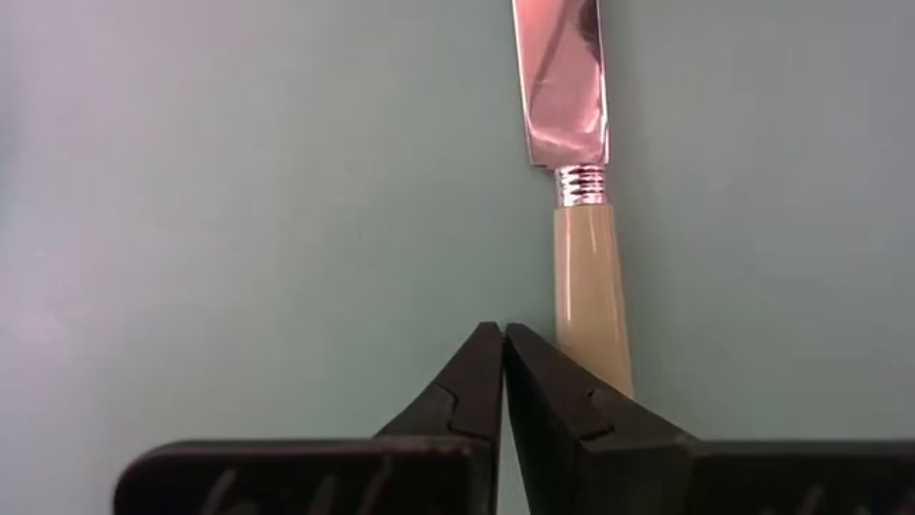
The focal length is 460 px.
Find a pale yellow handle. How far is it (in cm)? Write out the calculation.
Location: (589, 285)
Edges: (556, 306), (622, 298)
Size in pixels = √((622 - 556)² + (306 - 298)²) = 66 px
True size ≈ 1.4 cm
Depth = focal length × true size / size in pixels = 460 × 1.4 / 66 = 9.8 cm
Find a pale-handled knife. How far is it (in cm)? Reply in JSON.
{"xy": [558, 23], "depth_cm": 10.1}
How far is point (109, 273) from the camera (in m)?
0.116
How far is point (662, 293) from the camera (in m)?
0.102
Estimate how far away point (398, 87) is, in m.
0.109
